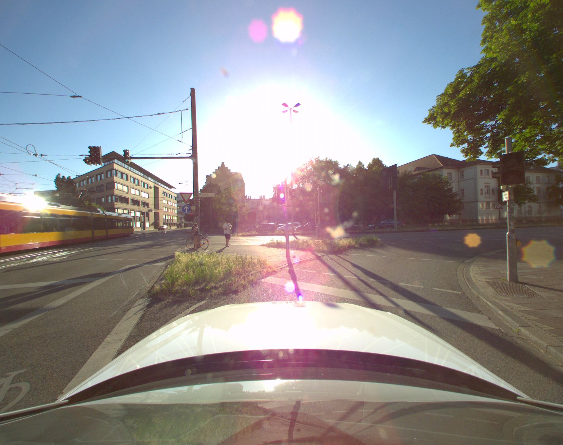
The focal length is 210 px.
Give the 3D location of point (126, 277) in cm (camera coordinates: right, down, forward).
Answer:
(-477, 166, 631)

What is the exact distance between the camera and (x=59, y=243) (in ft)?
51.5

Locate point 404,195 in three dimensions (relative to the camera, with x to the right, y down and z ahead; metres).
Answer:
(21.64, -4.64, 38.21)

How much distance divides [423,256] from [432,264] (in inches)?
70.7

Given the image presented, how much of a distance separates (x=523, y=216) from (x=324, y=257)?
210 feet

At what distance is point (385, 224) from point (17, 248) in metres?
34.0

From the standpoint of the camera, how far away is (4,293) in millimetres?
4951

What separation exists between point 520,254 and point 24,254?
24728 mm

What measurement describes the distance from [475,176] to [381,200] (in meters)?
22.4

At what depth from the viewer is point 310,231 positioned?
2354 cm

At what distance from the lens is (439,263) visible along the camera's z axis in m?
7.67

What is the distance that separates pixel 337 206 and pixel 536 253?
127 feet

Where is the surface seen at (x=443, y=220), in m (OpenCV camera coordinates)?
(35.39, -0.28, 47.18)

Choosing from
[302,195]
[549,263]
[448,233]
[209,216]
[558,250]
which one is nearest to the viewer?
[549,263]

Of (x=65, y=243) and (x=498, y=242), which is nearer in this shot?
(x=498, y=242)

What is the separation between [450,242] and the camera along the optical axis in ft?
45.3

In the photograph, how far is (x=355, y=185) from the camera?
41.3 metres

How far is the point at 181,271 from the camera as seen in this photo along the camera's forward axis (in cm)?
541

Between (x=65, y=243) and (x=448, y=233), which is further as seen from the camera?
(x=448, y=233)

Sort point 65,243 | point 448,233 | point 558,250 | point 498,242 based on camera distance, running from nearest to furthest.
1. point 558,250
2. point 498,242
3. point 65,243
4. point 448,233

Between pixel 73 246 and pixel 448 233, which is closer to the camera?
pixel 73 246

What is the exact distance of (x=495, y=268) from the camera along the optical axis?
21.4ft

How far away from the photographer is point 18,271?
721 cm
